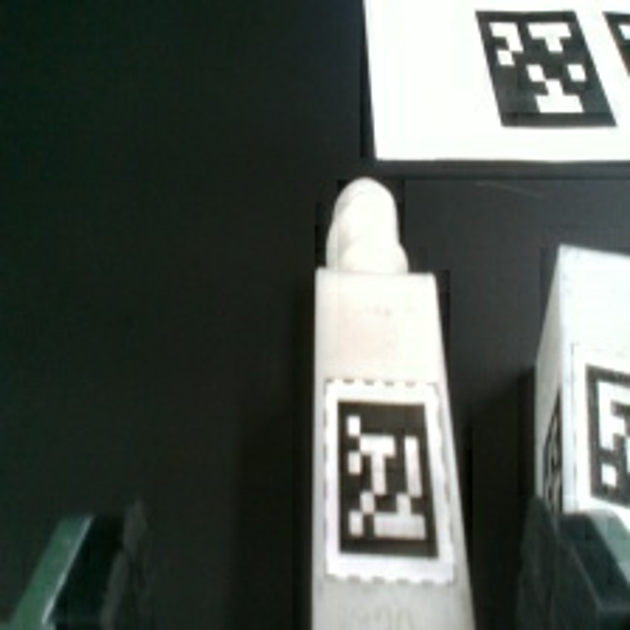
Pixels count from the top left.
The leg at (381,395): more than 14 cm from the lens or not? no
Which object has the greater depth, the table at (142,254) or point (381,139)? point (381,139)
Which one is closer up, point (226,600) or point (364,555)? point (364,555)
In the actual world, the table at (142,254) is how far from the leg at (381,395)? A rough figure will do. about 9 cm
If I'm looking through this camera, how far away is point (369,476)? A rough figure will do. about 9 cm
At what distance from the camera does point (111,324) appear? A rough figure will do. about 14 cm
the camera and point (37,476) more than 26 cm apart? no
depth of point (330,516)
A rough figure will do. about 9 cm
